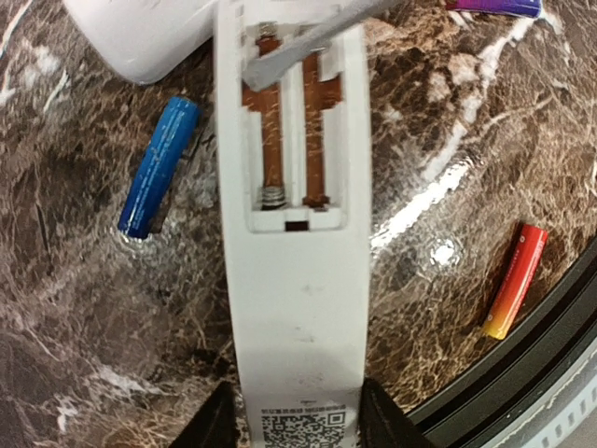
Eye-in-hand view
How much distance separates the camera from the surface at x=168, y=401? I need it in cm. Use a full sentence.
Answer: Measured from the camera, the surface at x=168, y=401 is 10.4 cm away.
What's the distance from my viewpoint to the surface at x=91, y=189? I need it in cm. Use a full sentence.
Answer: The estimated depth of the surface at x=91, y=189 from the camera is 9.1 cm.
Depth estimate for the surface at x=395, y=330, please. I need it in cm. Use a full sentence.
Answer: The camera is separated from the surface at x=395, y=330 by 10.2 cm.
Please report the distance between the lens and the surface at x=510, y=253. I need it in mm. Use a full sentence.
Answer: From the viewpoint of this photo, the surface at x=510, y=253 is 100 mm away.
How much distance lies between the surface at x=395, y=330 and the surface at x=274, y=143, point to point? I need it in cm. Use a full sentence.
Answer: Taking depth into account, the surface at x=395, y=330 and the surface at x=274, y=143 are 7.4 cm apart.
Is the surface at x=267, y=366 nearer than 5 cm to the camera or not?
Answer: No
